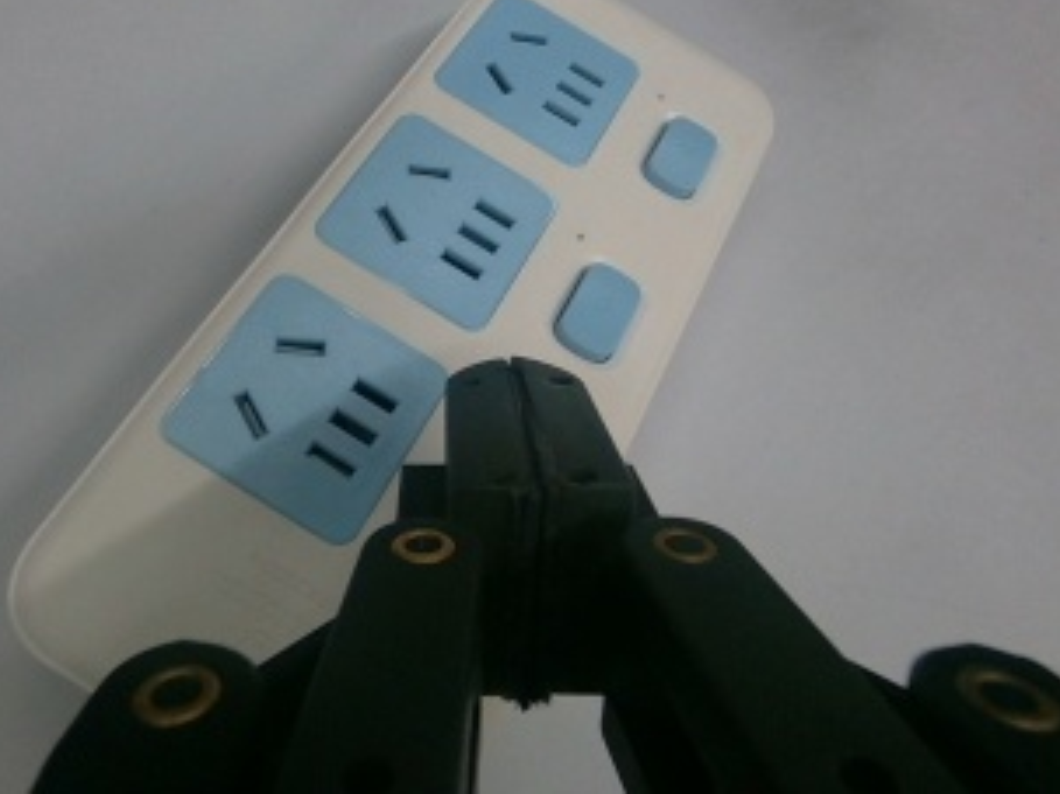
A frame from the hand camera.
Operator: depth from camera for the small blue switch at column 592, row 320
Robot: 5.3 in
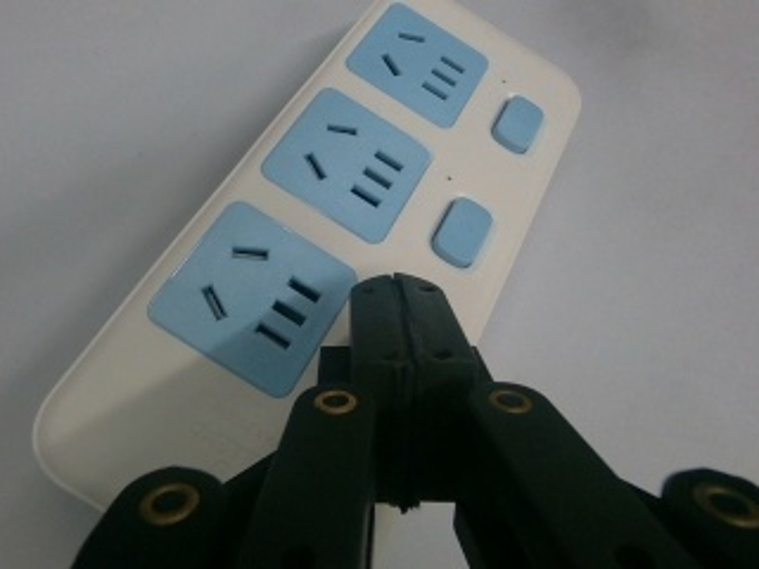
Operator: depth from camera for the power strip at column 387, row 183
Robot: 5.1 in
